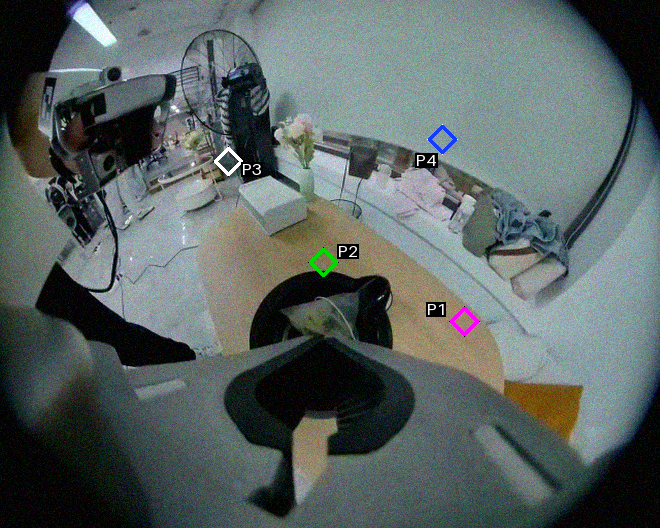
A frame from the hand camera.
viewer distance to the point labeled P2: 0.39m
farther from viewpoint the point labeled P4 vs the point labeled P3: the point labeled P3
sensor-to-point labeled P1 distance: 0.29m
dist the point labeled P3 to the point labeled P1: 2.88m
